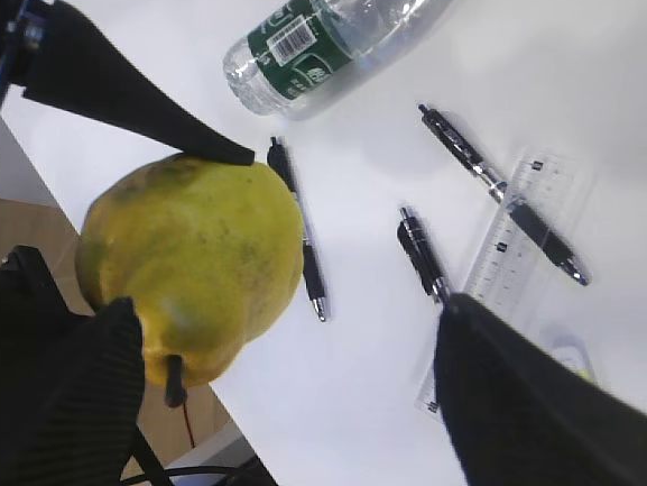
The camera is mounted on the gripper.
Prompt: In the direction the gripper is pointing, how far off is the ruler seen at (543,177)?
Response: That'd be 192 mm.

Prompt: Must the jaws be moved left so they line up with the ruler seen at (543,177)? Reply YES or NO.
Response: NO

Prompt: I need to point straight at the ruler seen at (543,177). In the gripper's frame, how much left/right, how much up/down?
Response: The gripper should go 153 mm right and 50 mm down.

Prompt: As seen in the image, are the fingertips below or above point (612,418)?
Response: In the image, the fingertips are above point (612,418).

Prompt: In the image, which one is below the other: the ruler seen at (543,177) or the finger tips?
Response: The finger tips appear below the ruler seen at (543,177) in the image.

